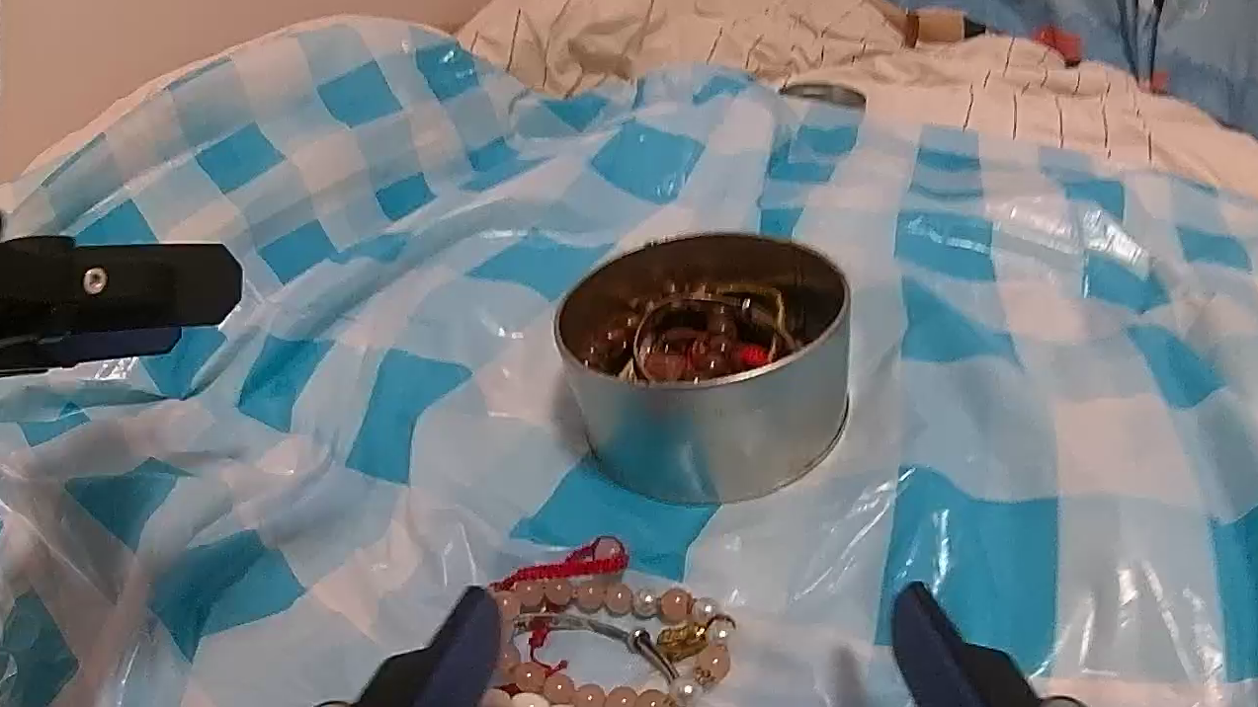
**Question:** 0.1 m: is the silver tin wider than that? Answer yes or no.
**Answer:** No

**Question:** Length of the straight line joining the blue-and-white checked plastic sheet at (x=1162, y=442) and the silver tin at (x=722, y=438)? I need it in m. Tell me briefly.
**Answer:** About 0.151 m.

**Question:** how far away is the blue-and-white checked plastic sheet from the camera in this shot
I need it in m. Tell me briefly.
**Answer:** Estimated at 0.162 m.

